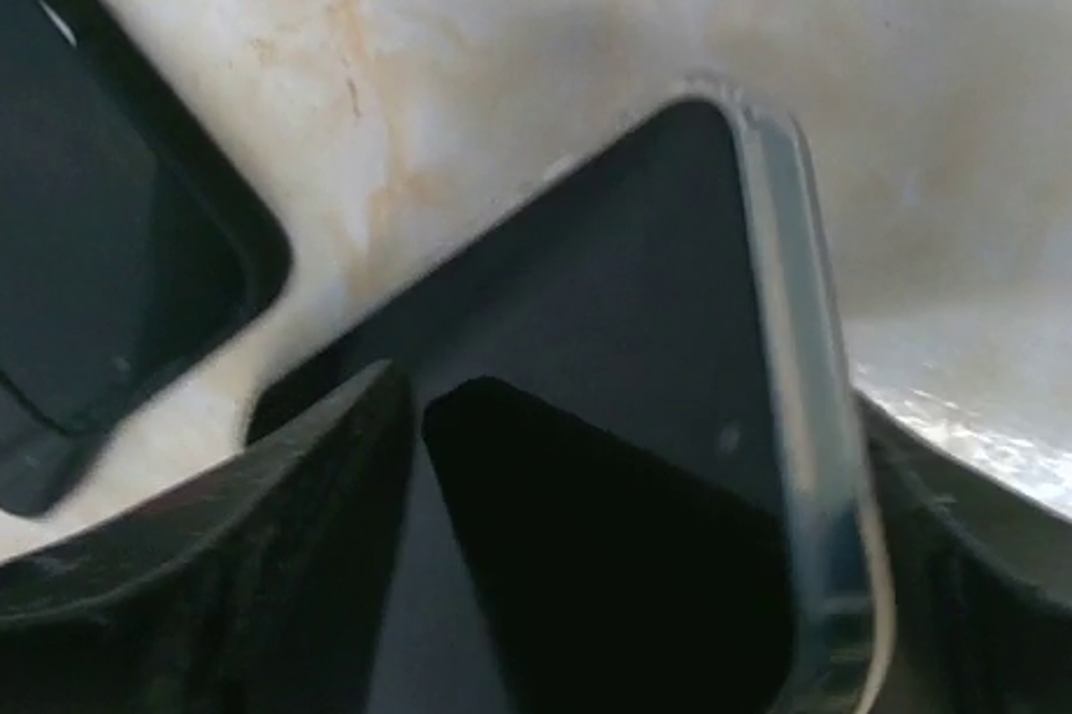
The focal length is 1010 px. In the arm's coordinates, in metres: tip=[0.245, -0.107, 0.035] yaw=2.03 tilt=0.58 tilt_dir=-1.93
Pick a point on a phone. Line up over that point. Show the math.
Phone: pixel (642, 608)
Going straight down, the gripper lands at: (599, 386)
Offset right in the image ≈ 0.023 m
Offset up in the image ≈ 0.002 m
Image right, in the arm's axes = (cos(yaw), sin(yaw)) = (cos(2.03), sin(2.03)) = (-0.443, 0.896)
Image up, in the arm's axes = (-sin(yaw), cos(yaw)) = (-0.896, -0.443)
Move = offset right × image right + offset up × image up = 0.023 × (-0.443, 0.896) + 0.002 × (-0.896, -0.443) = (-0.012, 0.020) m
Goal = tip + move = (0.245, -0.107) + (-0.012, 0.020) = (0.233, -0.087) m
Length of the move = √((-0.012)² + 0.020²) = 0.023 m
Lined up before the move (within 0.02 m)? 0.023 ≥ 0.02, so no
